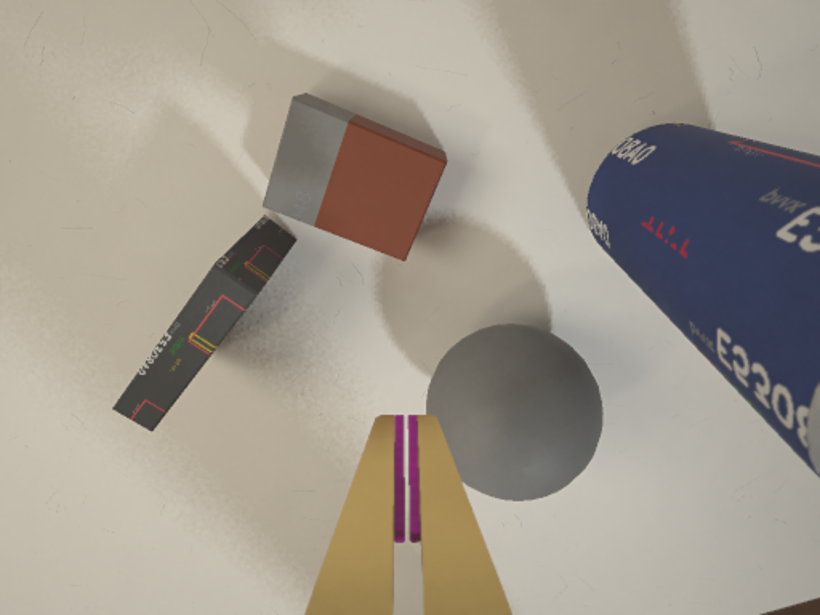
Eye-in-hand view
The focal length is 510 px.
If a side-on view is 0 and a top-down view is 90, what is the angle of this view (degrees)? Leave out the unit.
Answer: 64
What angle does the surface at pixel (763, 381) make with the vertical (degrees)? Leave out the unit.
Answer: 0
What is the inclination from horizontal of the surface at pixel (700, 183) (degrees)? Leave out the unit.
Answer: 90
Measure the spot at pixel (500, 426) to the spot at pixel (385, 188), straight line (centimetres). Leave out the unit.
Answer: 8.8
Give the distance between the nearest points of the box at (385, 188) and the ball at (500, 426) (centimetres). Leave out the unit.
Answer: 3.7
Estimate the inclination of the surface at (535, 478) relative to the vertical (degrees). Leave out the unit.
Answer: 81
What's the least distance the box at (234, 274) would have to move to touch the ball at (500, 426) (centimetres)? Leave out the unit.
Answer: 7.0
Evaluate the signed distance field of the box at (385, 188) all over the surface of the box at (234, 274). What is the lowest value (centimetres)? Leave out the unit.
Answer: 1.1
